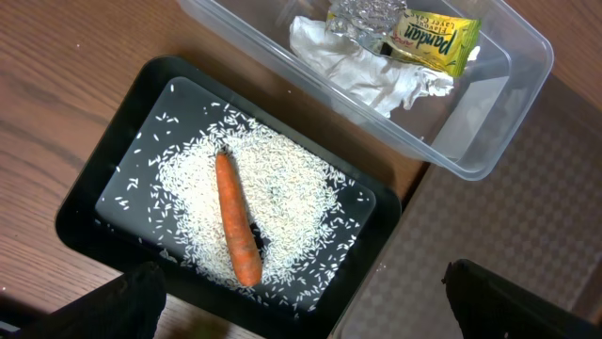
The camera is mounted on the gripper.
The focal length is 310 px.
Figure out the distance from the fingertips to the black rice tray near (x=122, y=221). Use centimeters.

It measures 26.8 cm.

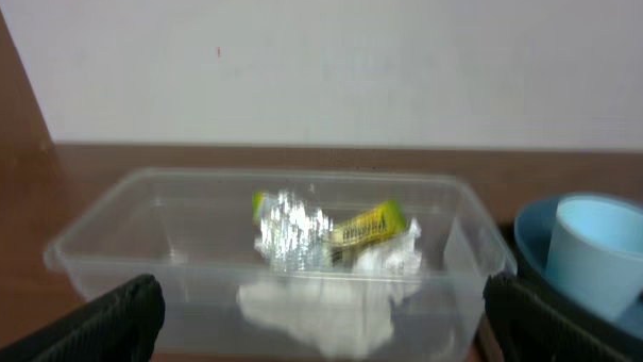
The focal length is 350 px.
Figure out the distance from the fingertips to the blue cup. Use centimeters.

It measures 26.5 cm.

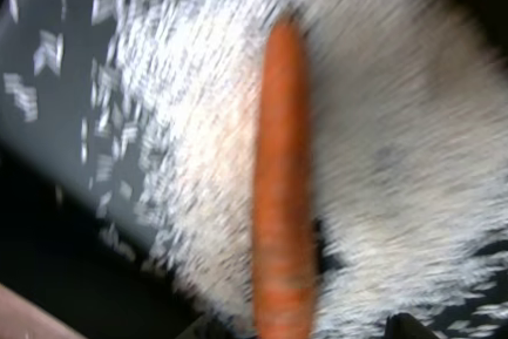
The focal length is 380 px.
Figure out the distance from the fingertips to the orange carrot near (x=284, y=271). Use centimeters.

It measures 5.3 cm.

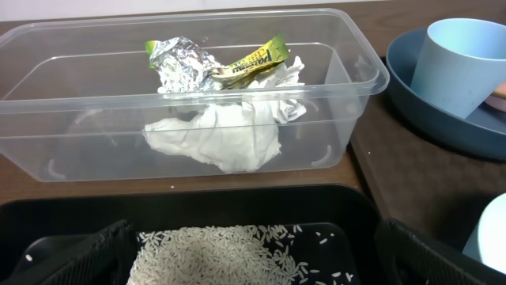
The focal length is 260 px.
Figure out the distance from the fingertips to the blue cup. Use centimeters.

It measures 22.7 cm.

